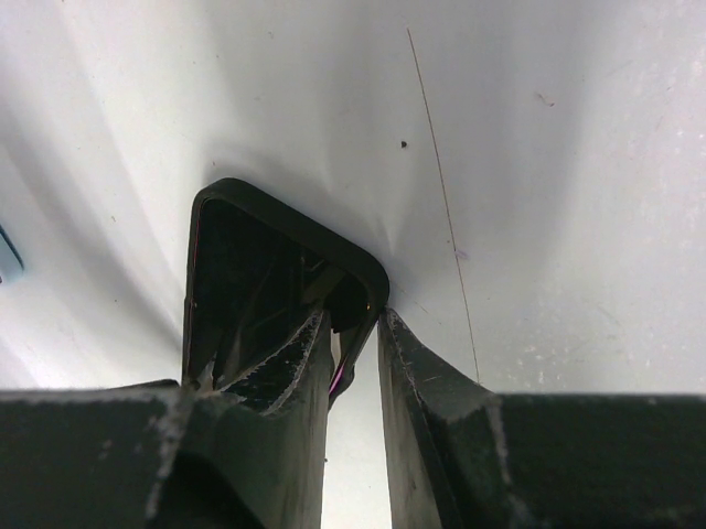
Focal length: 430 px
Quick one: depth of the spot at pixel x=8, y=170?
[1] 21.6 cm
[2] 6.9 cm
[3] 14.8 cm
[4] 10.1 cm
[1]
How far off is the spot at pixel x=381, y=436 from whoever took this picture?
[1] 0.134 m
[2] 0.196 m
[2]
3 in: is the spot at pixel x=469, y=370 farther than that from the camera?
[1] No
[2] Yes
[2]
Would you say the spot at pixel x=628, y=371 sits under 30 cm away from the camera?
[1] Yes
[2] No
[1]
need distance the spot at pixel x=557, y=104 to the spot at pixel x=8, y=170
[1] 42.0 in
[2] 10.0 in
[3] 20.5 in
[2]
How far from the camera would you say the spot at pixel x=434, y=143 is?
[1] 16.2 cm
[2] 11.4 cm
[2]
